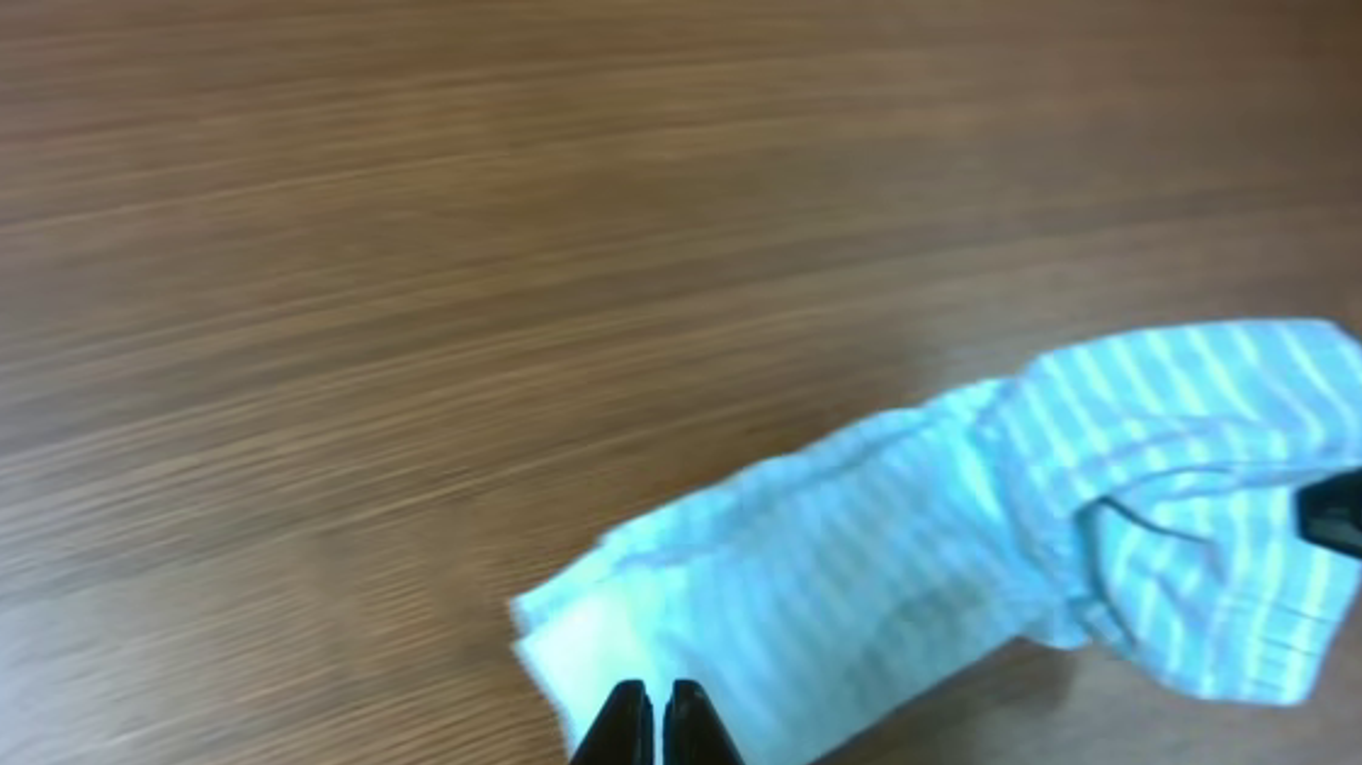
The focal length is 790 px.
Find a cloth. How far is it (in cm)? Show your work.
Position in the image: (1057, 508)
Edges: (522, 629), (1292, 505)
Apparent size = sqrt((1292 - 522)^2 + (629 - 505)^2) = 780 px
True size ≈ 20.9 cm
Depth = focal length * true size / apparent size = 790 * 20.9 / 780 = 21.2 cm
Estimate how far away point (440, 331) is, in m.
0.25
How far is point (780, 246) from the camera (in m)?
0.29
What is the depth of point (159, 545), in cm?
21.6
